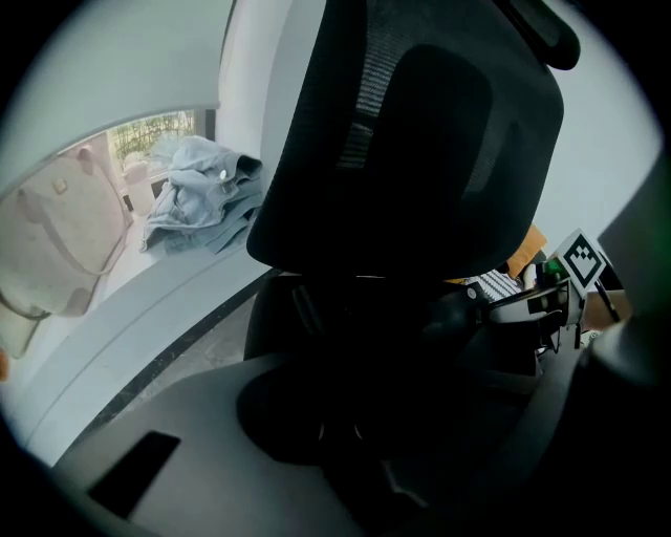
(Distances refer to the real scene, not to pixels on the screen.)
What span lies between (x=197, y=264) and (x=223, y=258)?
0.081 metres

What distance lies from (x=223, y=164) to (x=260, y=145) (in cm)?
10.0

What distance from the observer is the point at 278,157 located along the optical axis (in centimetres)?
31.5

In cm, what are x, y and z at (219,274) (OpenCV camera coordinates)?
(-35.8, 2.0, 43.5)

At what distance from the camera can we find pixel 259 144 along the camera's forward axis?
282 mm

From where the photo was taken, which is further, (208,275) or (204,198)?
(208,275)

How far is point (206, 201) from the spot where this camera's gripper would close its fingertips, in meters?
0.359

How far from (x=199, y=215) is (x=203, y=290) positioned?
0.251 metres

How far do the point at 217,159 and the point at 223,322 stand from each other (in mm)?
589

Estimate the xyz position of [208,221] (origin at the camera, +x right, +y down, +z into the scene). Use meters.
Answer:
(-0.264, -0.097, 0.275)

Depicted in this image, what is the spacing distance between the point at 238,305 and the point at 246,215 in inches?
17.77

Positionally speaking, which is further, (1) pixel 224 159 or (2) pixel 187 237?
(2) pixel 187 237

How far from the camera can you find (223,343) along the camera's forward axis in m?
0.510

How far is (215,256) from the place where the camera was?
0.388 m

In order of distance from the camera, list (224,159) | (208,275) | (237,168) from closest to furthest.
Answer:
(224,159)
(237,168)
(208,275)

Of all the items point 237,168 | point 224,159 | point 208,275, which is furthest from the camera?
point 208,275

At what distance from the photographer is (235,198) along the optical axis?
10.55 inches

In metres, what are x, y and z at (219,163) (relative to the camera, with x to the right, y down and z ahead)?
(-0.222, -0.205, 0.235)

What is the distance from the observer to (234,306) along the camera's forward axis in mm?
586

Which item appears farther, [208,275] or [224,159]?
[208,275]

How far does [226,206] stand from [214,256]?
180 millimetres

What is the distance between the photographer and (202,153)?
0.810 ft

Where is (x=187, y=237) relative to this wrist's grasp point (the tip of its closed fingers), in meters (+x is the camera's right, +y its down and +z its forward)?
(-0.342, -0.123, 0.172)

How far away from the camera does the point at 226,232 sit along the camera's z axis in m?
0.304

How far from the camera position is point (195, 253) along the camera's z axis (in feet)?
1.072
